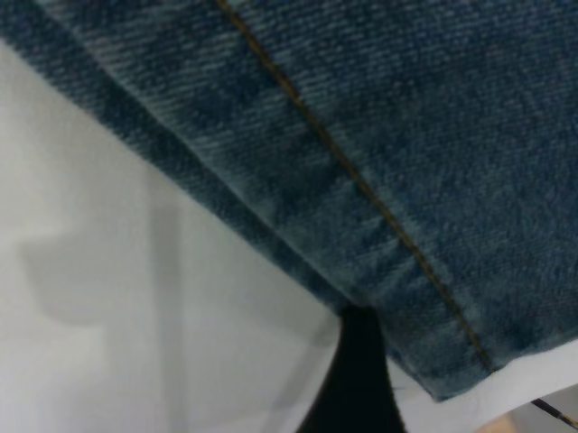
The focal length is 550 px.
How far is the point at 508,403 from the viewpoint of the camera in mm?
163

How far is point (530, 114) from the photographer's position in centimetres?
10.6

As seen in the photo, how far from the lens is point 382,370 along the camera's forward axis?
96 mm

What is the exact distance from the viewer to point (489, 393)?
15.8 centimetres

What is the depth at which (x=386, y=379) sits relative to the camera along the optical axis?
93 mm

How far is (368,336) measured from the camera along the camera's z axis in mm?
109

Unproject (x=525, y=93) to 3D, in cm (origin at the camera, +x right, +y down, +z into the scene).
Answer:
(4.3, -2.4, 10.3)

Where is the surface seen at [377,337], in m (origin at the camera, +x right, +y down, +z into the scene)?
(0.016, 0.023, 0.110)

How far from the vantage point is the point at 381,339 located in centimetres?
11.0

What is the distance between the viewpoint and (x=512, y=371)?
6.03 inches

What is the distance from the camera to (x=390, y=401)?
86 millimetres
